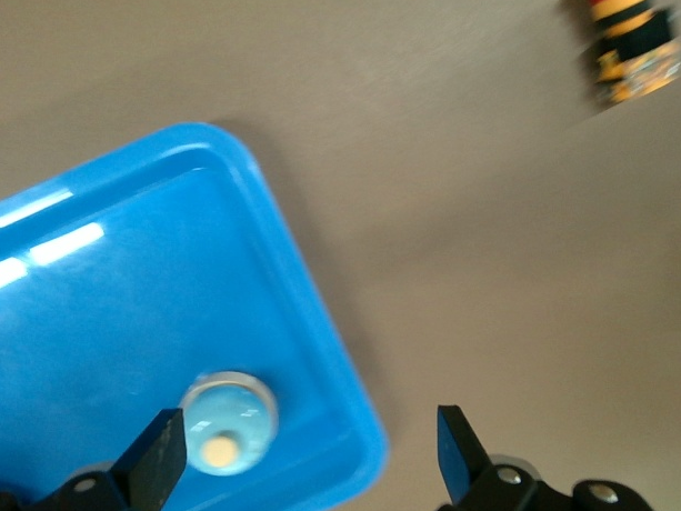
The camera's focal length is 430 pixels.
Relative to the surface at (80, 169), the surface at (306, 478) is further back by 8.0 cm.
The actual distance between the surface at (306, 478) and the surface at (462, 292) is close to 17.4 cm.
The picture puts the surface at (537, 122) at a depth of 29.0 cm.
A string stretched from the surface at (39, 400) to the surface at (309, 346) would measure 18.1 cm.
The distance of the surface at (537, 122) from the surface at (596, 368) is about 19.7 cm.
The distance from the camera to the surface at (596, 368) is 33.6 cm.
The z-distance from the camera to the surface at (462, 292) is 30.8 cm.
